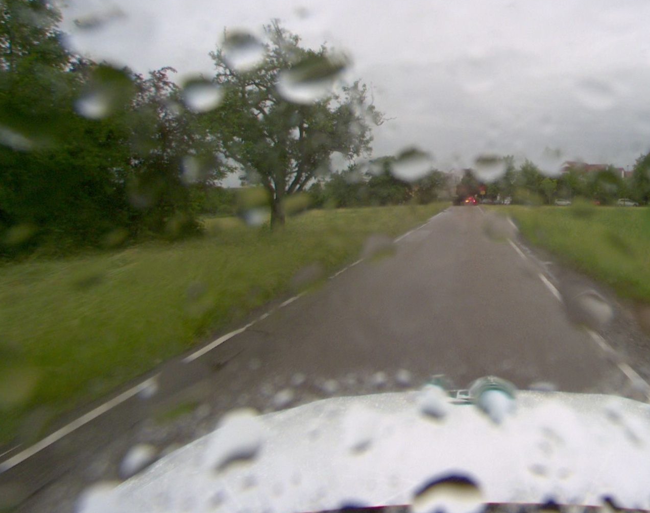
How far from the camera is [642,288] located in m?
6.39

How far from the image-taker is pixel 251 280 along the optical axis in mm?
7666

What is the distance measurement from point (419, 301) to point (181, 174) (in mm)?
14788

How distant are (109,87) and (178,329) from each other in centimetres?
1171

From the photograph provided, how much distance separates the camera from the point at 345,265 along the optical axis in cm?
1223

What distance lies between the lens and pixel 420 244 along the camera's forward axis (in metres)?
16.6

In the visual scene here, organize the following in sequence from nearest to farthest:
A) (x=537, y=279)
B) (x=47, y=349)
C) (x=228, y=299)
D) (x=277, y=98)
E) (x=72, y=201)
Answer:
(x=47, y=349)
(x=228, y=299)
(x=537, y=279)
(x=72, y=201)
(x=277, y=98)

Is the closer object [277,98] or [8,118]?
[8,118]

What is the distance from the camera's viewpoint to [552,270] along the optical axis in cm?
1017

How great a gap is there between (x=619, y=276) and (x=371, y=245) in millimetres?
10800

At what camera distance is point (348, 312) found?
7078 millimetres

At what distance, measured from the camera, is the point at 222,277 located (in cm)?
699

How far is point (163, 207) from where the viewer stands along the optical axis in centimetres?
2327

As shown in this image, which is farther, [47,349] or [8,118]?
[8,118]

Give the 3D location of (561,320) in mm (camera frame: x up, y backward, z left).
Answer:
(-842, -5851, -2984)

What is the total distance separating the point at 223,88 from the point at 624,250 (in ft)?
43.1

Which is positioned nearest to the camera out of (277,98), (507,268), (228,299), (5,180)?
(228,299)

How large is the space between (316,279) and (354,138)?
10.3 meters

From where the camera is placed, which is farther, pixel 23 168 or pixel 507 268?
pixel 23 168

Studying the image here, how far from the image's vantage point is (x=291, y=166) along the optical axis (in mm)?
22274

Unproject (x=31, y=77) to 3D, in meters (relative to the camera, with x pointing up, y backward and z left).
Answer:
(4.94, -15.86, 7.64)

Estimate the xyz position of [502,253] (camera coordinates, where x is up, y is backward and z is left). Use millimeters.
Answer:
(24, -12991, -4904)

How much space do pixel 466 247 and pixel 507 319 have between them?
9.27 metres
